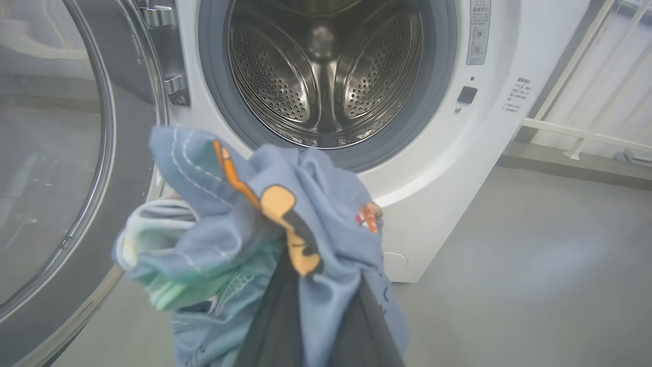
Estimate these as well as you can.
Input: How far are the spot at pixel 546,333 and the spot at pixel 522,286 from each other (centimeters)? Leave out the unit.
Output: 12.6
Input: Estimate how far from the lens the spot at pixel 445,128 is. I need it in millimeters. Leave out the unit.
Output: 376
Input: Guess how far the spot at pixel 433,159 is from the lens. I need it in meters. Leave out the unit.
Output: 0.404
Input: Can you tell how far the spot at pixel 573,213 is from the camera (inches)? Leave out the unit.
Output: 40.7
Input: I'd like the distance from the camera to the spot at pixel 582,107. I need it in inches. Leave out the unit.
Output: 48.6
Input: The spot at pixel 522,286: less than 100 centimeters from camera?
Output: Yes.
